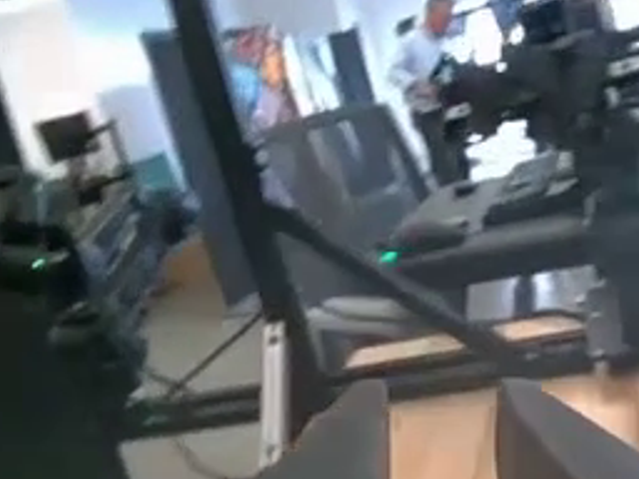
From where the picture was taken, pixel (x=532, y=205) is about 1168 millimeters away.
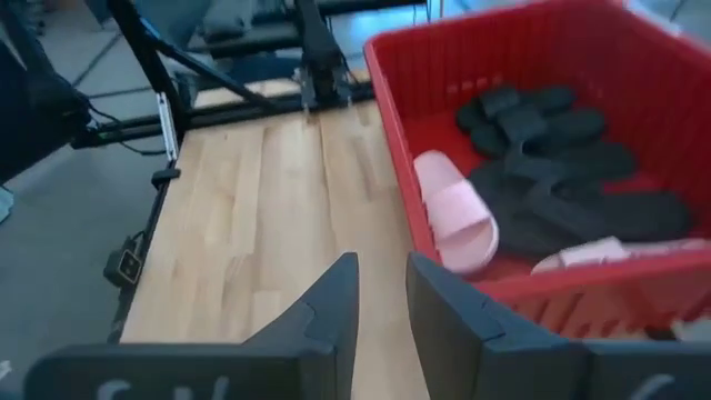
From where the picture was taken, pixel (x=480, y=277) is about 519 millimeters away.
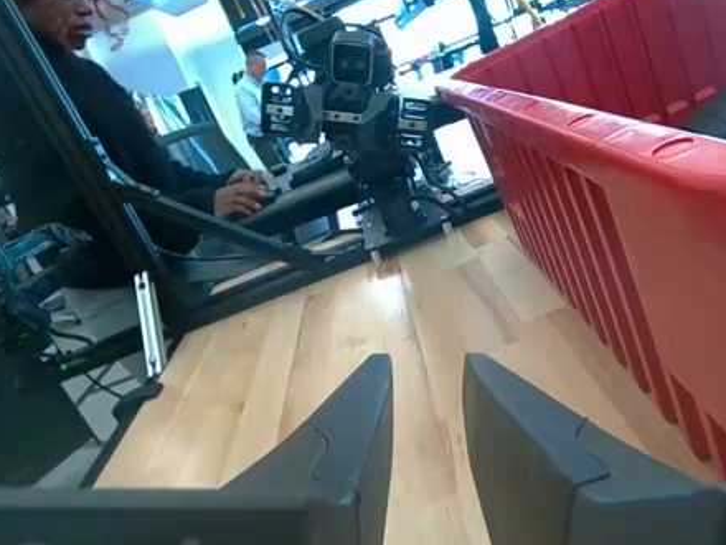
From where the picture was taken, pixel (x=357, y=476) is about 59 millimeters away.
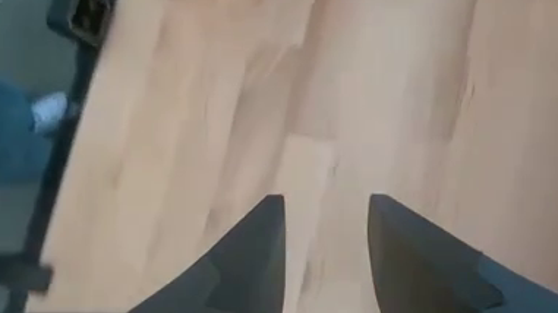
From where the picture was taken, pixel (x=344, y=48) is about 406 millimeters away.
